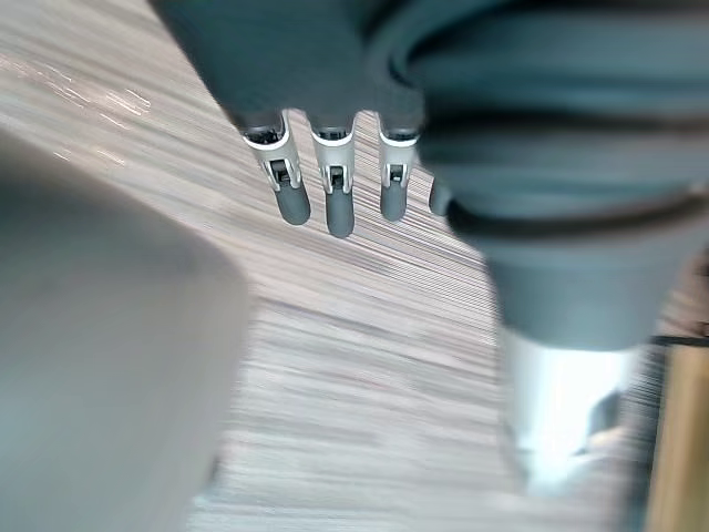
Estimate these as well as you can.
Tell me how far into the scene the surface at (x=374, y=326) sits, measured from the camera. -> Roughly 23.8 in.
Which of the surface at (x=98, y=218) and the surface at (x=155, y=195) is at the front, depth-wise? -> The surface at (x=98, y=218), it seems.
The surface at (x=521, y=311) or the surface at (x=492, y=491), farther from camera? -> The surface at (x=492, y=491) is further.
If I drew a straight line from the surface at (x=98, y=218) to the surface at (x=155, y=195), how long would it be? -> Approximately 17.5 in.
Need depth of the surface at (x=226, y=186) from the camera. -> Its depth is about 20.2 in.
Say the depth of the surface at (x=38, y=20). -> About 17.1 in from the camera.
